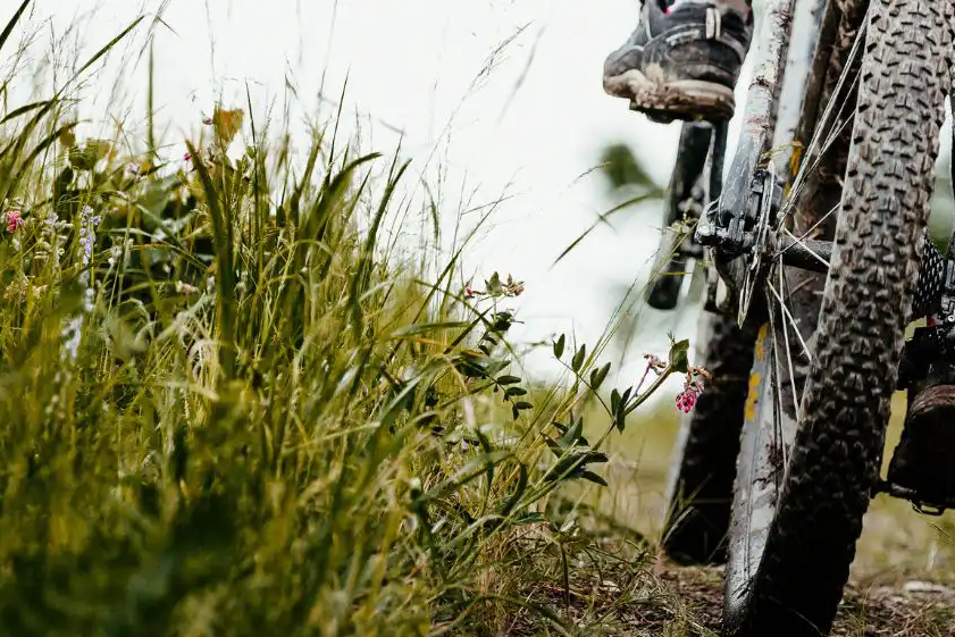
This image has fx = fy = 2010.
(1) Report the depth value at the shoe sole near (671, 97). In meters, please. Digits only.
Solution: 1.59
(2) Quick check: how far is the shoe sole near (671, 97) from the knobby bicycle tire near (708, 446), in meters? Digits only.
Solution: 0.37
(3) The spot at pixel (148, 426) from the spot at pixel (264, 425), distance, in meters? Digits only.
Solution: 0.13
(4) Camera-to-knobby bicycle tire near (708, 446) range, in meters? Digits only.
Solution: 1.82
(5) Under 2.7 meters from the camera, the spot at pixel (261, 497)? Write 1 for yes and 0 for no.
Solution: 1
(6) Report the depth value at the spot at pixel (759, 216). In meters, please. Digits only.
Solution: 1.41
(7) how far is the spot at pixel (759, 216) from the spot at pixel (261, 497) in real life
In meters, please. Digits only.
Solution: 0.42
